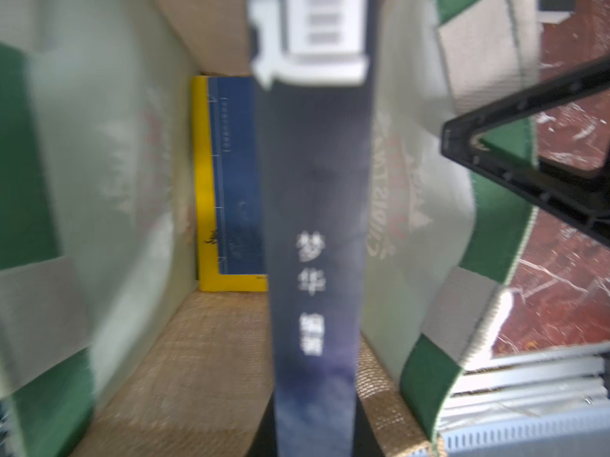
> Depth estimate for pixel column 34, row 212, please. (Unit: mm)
About 109 millimetres.
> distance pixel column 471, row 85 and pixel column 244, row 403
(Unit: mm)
About 190 millimetres.
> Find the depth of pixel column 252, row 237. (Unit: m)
About 0.272 metres.
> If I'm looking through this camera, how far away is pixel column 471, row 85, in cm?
About 11.3 centimetres.
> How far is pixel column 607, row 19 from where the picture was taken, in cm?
About 31.6 centimetres.
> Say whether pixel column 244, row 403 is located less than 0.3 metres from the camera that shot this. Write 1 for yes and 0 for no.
1
